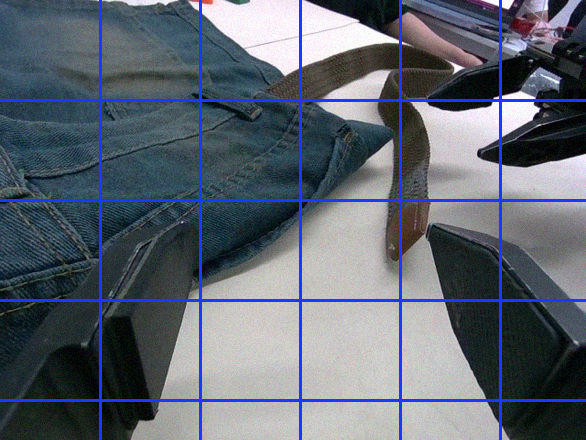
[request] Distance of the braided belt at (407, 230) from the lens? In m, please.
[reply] 0.194
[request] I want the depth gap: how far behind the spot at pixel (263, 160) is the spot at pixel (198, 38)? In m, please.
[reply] 0.158
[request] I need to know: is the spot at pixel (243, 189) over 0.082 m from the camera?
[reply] yes
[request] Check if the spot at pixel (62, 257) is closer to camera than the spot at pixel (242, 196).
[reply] yes
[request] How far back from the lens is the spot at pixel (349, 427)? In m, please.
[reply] 0.132
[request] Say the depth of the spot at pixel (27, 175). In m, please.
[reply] 0.164
